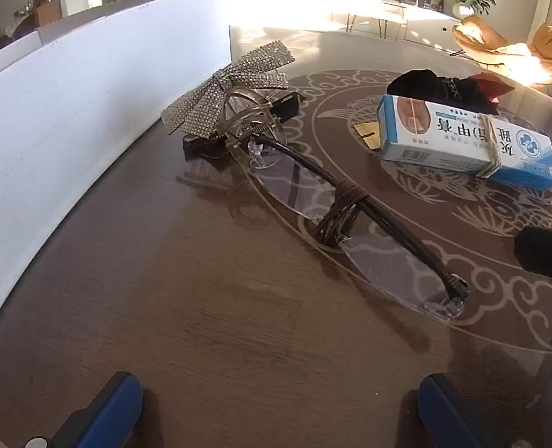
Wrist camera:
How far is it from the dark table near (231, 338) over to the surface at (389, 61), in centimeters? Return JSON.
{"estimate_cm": 39.3}
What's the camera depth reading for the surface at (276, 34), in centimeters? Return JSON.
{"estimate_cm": 45.7}
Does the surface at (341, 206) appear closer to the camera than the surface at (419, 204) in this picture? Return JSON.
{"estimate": true}
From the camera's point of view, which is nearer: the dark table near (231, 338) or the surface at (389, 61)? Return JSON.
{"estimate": "dark table near (231, 338)"}
